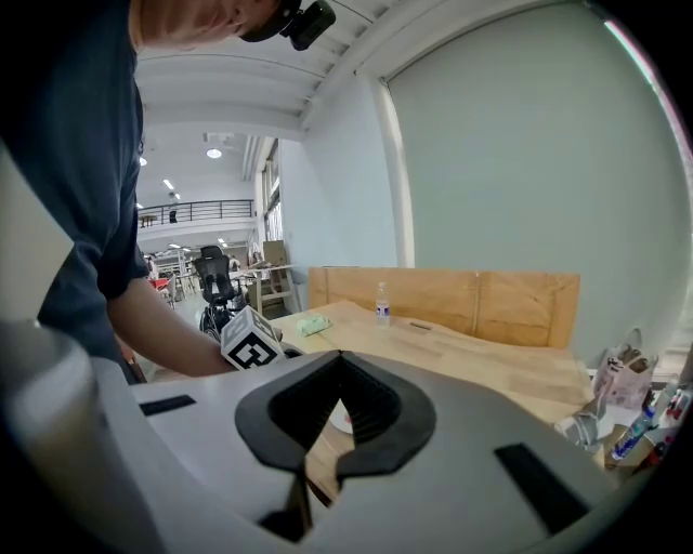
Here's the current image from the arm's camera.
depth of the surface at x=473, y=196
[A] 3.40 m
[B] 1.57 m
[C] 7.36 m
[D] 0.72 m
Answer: D
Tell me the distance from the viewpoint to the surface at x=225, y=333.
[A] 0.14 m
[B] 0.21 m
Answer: B
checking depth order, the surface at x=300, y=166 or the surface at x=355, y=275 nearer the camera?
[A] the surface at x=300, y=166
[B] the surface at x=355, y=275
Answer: B
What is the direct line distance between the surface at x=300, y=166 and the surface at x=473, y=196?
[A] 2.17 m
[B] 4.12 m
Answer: A
